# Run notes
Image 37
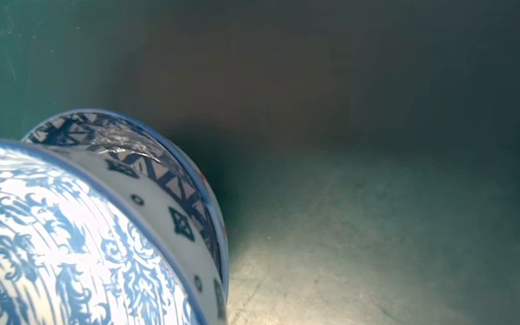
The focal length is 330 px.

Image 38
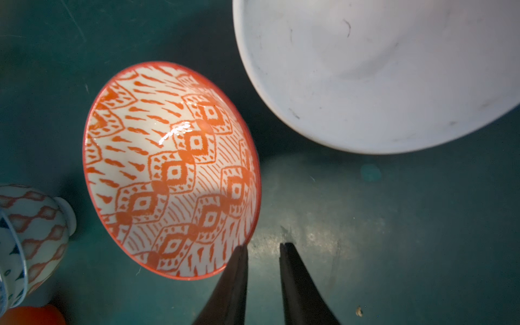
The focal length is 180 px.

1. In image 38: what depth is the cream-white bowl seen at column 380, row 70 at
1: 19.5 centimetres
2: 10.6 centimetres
2
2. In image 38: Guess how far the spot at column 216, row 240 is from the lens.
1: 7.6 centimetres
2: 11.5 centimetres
2
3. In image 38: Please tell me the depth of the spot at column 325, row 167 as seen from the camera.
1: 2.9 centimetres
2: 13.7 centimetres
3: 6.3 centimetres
2
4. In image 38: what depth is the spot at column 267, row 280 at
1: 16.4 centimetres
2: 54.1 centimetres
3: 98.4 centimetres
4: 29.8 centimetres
1
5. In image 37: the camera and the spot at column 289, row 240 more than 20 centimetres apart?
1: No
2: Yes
1
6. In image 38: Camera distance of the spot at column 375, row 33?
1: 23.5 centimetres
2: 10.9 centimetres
2
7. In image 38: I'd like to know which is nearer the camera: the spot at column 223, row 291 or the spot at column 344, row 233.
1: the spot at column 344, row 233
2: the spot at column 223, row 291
2
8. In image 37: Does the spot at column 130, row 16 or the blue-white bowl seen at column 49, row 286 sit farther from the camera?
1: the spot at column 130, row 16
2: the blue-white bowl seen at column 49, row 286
1
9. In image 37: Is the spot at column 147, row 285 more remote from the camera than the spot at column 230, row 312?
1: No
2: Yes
1
